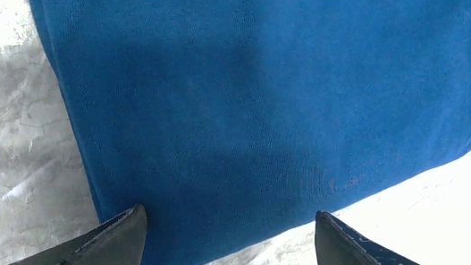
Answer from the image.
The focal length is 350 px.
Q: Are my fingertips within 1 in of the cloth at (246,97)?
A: no
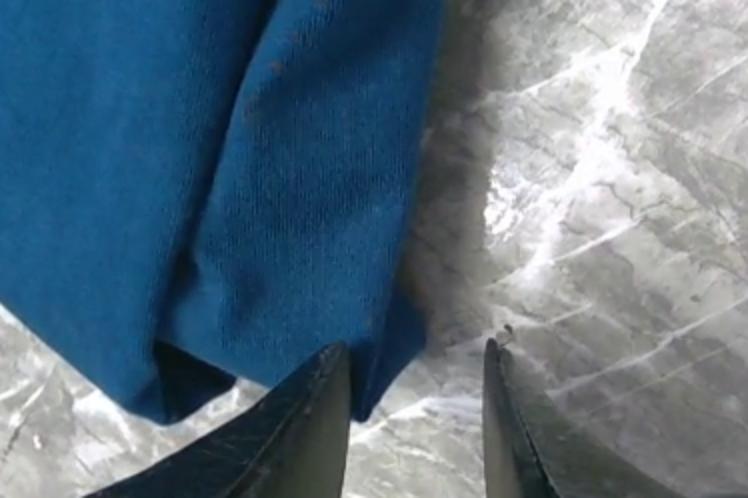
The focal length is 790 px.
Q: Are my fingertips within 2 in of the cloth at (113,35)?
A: no
